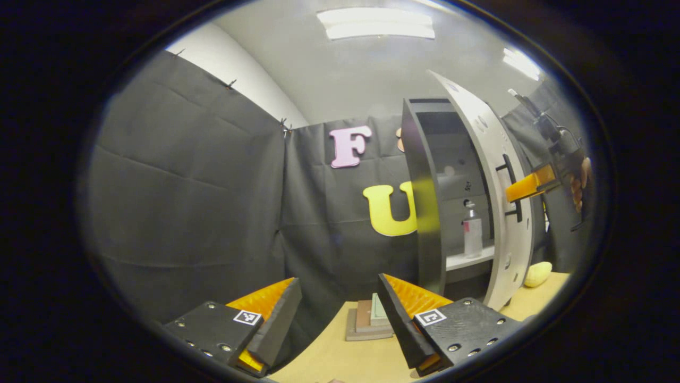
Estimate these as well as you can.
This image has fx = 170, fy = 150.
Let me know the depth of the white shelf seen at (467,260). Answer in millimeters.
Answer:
Close to 380mm.
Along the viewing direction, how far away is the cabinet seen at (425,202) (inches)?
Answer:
The depth is 21.5in.
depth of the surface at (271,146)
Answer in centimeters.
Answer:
105.4cm or so.
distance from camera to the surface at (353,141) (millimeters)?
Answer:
Estimated at 1092mm.
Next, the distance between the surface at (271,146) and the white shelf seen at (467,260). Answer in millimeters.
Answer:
Roughly 1259mm.
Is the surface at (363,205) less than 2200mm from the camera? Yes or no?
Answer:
yes
